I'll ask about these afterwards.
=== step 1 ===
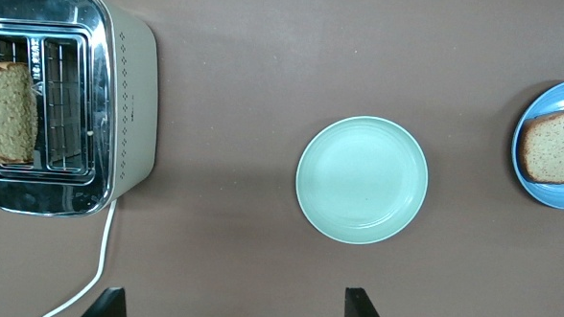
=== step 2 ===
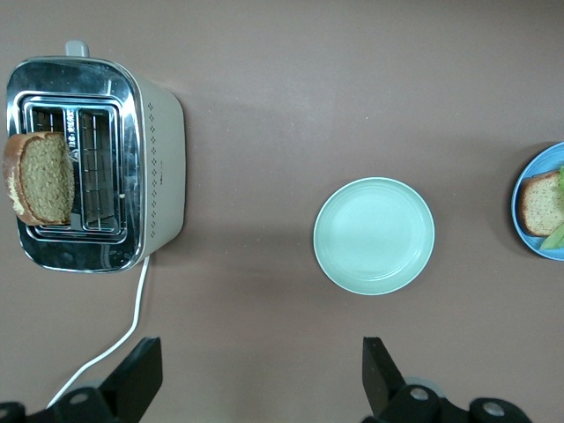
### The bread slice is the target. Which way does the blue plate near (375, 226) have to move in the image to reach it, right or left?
left

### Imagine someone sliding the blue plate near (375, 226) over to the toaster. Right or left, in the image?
left

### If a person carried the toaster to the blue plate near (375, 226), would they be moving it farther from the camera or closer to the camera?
farther

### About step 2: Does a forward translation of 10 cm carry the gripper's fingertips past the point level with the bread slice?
no

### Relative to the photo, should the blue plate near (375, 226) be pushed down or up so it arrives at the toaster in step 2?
up

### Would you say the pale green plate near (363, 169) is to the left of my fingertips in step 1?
no

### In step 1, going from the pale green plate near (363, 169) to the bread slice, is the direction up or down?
up

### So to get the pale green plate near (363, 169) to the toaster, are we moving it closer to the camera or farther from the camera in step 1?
closer

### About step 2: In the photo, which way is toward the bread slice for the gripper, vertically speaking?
up

